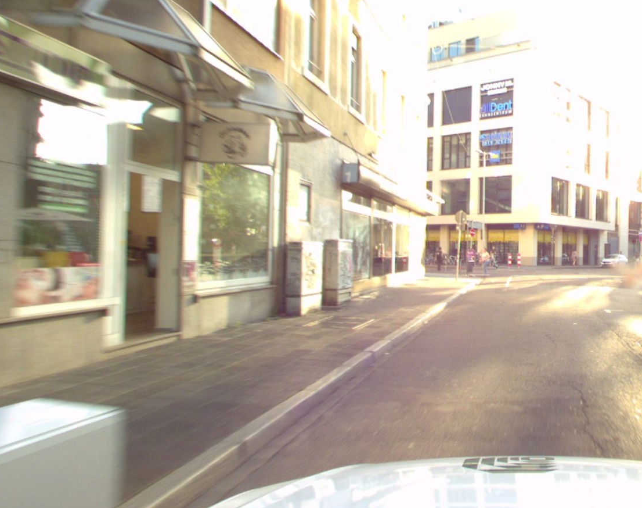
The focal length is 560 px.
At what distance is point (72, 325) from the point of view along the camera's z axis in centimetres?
732

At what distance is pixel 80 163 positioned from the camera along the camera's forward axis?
24.3 ft

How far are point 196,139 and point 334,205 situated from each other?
19.9 ft

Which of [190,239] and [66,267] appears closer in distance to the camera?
[66,267]

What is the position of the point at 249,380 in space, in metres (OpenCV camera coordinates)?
(-0.66, 1.32, 6.52)

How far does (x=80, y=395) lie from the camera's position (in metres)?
6.08

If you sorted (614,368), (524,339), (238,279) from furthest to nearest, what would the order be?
(238,279)
(524,339)
(614,368)

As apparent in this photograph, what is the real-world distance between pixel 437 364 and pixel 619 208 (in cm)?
6290

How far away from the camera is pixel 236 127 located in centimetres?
903

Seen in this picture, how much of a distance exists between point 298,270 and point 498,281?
53.8 feet

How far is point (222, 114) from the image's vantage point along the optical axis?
1009 centimetres

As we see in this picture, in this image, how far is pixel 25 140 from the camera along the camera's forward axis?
6.75m

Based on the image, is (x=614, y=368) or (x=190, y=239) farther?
(x=190, y=239)

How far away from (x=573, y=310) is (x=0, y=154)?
11.0 meters

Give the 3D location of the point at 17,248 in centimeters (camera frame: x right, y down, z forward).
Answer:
(-273, -6, 663)

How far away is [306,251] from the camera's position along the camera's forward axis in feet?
40.2

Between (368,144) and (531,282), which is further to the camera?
(531,282)

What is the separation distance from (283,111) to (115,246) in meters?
3.22

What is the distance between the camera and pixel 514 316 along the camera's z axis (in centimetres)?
1188

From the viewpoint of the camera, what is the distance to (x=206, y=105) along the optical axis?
9585mm

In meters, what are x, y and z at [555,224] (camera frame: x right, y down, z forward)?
(20.49, -2.57, 46.57)

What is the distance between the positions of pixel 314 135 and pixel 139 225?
117 ft

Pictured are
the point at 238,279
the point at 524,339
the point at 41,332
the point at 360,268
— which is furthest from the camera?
the point at 360,268
